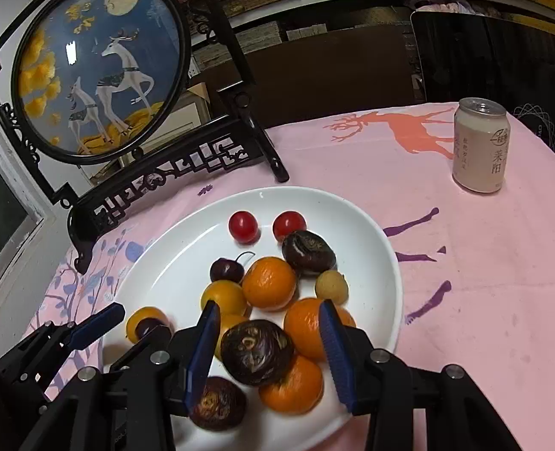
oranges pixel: 291,385
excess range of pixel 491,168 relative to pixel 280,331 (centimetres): 5.9
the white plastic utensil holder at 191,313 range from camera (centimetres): White plastic utensil holder not visible.
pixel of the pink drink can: 481,145
